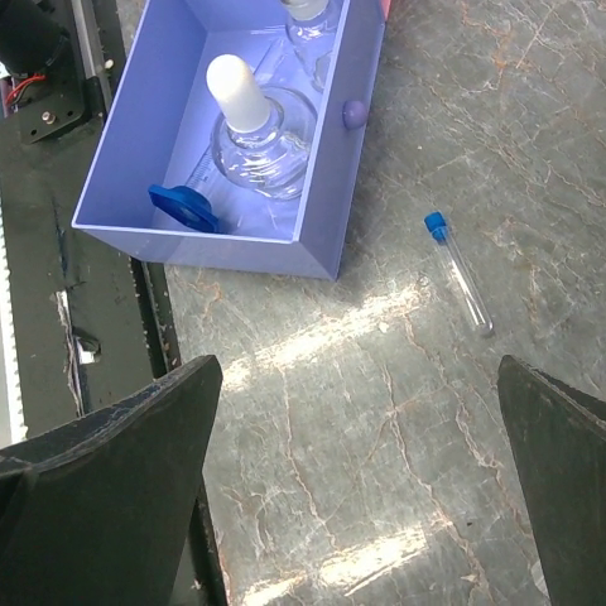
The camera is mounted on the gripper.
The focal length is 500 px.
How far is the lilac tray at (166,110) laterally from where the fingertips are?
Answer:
157 mm left
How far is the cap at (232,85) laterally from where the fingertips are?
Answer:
72 mm left
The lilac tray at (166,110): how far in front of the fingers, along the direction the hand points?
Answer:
298 mm
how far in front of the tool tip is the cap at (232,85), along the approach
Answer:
198 mm
